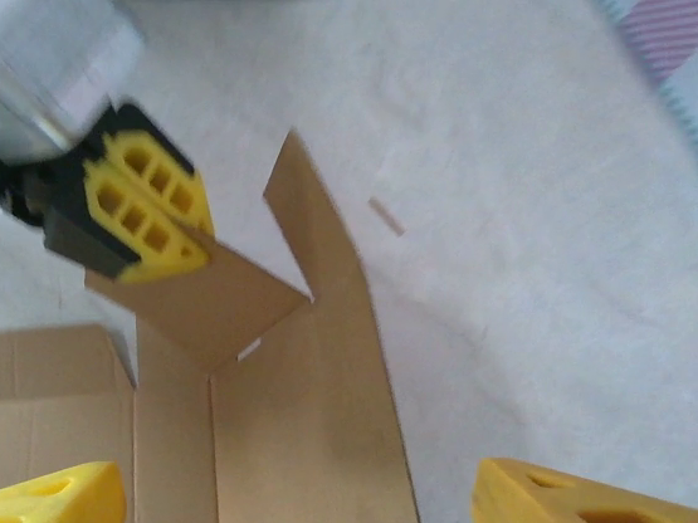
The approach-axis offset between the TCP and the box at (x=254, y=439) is 0.138 m.
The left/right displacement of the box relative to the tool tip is 0.021 m left.
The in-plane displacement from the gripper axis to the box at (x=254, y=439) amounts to 0.021 m left and 0.110 m down.
